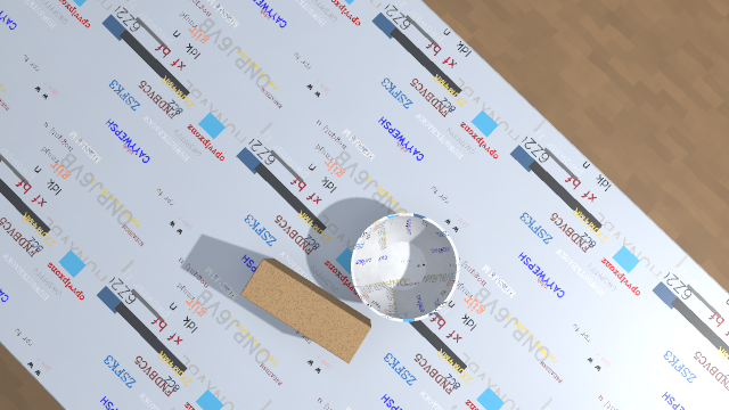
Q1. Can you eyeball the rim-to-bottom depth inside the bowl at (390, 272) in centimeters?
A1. 4.9

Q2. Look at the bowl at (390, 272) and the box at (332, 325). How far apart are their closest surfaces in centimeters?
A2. 1.1

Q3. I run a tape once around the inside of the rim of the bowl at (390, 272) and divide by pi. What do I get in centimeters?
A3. 9.4

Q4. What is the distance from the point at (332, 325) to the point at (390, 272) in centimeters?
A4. 9.9

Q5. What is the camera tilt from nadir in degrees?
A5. 4

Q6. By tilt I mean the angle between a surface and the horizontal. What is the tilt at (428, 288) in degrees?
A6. 58

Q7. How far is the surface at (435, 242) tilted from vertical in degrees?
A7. 27

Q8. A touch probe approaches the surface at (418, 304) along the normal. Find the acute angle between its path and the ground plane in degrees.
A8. 27

